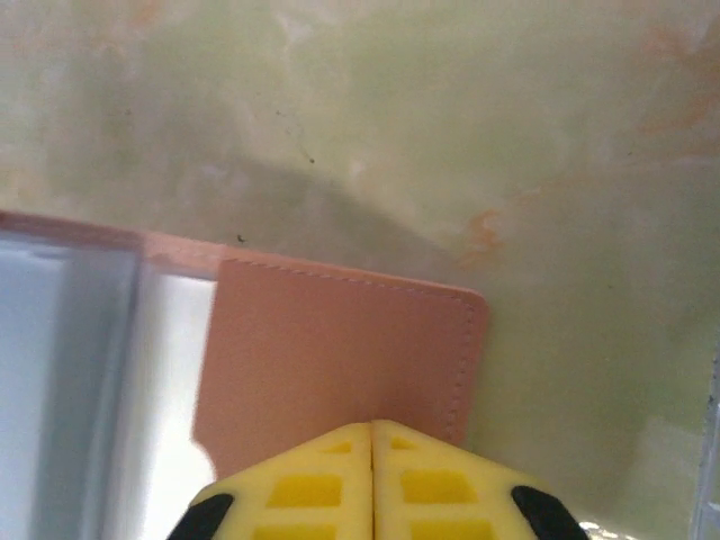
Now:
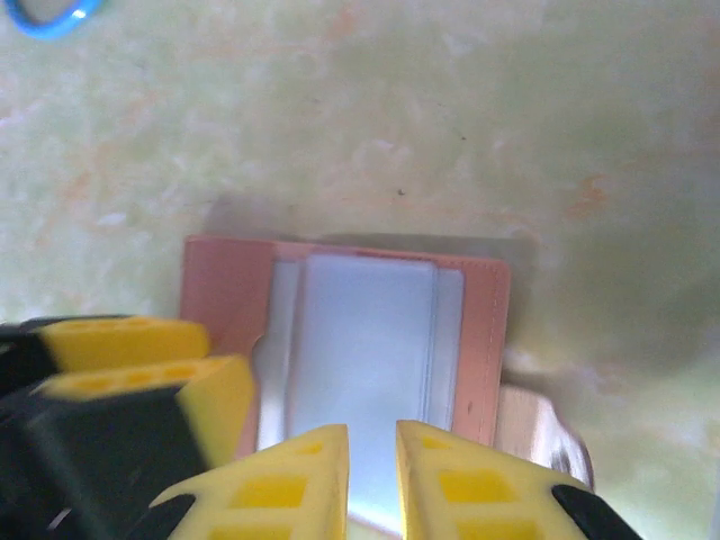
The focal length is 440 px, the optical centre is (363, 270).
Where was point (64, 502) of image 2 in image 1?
out of view
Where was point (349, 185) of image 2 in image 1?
[178, 227]
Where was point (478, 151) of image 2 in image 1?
[332, 178]
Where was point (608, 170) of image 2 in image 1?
[503, 204]
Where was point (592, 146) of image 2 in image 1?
[480, 169]
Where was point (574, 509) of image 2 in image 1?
on the gripper
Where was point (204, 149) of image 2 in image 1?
[7, 180]
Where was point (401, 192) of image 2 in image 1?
[240, 239]
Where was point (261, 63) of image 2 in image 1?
[60, 61]
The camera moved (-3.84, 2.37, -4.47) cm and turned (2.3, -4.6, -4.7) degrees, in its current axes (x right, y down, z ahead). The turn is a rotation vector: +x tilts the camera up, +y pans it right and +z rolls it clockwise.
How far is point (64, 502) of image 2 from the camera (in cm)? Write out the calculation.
In image 1: out of view, so can't triangulate
Depth ≈ 11.2 cm
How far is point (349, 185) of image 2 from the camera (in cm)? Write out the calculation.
In image 1: (178, 227)
Lens distortion: small
Corrected for the turn = (178, 227) rotated by (-2.3, 4.6, 4.7) degrees = (222, 233)
Shift in x = 222 - 349 = -127 px
Pixels from centre = 222 - 363 = -141 px
Depth = (focal length * move right - pixels from centre * move ahead) / shift = (440 * (-3.84) - (-141) * (-4.47)) / (-127) = (-1689.6 - 630.27) / (-127) = -2319.87 / (-127) = 18.3 cm
